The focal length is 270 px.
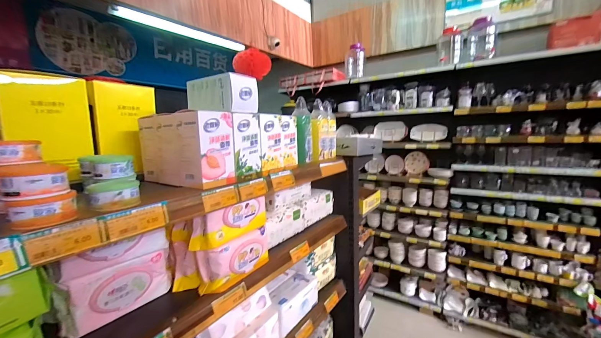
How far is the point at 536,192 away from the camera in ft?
6.23

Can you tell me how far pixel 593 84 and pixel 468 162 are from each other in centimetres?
82.7

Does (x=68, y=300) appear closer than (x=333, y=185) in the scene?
Yes

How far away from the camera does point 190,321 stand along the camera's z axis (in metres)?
0.50

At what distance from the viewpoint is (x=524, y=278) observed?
1.98 meters

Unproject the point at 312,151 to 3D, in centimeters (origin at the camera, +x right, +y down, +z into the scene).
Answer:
(3.7, -5.4, 85.2)

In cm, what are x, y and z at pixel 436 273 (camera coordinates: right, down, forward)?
(116.6, 89.1, 228.8)

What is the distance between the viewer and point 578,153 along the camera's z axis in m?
1.76

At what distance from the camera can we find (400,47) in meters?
2.51

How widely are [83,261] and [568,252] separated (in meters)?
2.64

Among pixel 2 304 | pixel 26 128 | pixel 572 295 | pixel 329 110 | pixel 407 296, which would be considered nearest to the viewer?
pixel 2 304

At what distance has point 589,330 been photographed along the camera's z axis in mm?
1675

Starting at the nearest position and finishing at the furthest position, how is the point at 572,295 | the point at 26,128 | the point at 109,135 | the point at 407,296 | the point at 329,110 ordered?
the point at 26,128 < the point at 109,135 < the point at 329,110 < the point at 572,295 < the point at 407,296

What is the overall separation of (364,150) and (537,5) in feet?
6.45

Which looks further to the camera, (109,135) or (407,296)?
(407,296)

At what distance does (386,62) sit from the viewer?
8.643ft

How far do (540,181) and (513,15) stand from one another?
48.40 inches

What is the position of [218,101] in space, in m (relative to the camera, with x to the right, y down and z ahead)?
(-0.180, -0.149, 0.589)

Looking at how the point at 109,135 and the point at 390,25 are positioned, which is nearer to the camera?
the point at 109,135

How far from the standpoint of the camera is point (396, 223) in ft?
8.04

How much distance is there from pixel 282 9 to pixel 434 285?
2.89 m

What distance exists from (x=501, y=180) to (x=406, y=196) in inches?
27.29

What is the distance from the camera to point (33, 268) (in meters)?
0.32
